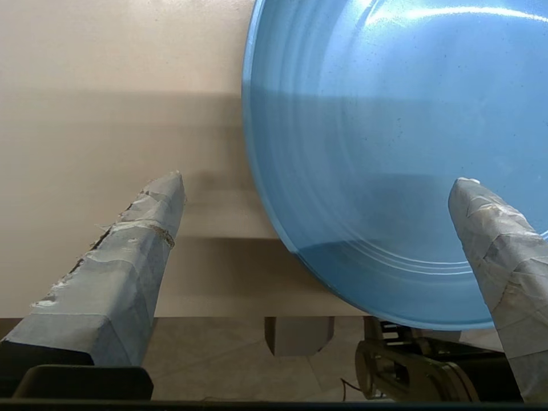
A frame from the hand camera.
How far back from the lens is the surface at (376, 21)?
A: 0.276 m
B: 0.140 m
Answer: B
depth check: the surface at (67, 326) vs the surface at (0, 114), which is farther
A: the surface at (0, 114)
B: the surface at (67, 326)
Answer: A
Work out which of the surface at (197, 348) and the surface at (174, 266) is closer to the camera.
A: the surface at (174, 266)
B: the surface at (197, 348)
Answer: A
